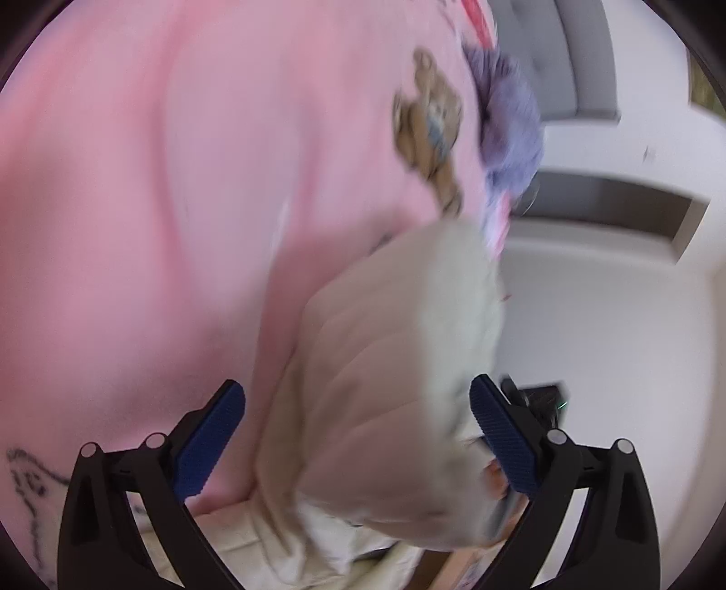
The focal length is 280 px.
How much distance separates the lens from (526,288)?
79.35 inches

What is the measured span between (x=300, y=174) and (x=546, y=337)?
225.6cm

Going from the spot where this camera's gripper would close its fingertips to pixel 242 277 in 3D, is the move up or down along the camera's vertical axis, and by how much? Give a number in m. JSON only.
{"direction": "up", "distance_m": 0.047}

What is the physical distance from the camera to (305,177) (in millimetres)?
130

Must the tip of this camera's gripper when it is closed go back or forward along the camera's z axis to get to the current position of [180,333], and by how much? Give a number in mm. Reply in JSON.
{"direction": "back", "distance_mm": 41}

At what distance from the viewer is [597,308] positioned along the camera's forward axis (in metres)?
1.63

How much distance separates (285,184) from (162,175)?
6.0 cm

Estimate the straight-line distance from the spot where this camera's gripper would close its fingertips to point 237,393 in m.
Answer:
0.06

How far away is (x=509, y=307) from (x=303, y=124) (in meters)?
2.29

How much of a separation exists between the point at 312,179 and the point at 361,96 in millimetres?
83

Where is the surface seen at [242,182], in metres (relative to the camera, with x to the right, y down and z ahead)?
(-0.049, -0.052, 0.101)

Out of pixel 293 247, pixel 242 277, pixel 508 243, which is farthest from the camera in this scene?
pixel 508 243

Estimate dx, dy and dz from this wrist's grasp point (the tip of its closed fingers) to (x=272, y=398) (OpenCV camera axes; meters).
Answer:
(-0.045, 0.013, 0.005)

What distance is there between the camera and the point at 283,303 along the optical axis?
0.436 ft

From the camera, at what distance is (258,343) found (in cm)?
12.2

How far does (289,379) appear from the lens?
141 mm

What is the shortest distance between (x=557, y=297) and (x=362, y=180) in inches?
91.17

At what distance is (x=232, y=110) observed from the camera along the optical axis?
0.09 meters

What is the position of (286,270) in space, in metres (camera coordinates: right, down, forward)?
(-0.035, -0.017, 0.131)

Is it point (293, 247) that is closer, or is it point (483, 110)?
point (293, 247)

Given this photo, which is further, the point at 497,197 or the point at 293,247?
the point at 497,197

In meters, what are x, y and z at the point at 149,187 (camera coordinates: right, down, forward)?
(-0.072, -0.041, 0.069)

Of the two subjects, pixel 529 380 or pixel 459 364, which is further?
pixel 529 380

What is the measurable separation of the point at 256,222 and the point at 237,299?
34mm

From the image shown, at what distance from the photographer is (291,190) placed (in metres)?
0.12

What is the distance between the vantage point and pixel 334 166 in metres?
0.14

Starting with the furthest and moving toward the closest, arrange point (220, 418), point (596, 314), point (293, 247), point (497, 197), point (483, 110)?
point (596, 314) → point (497, 197) → point (483, 110) → point (293, 247) → point (220, 418)
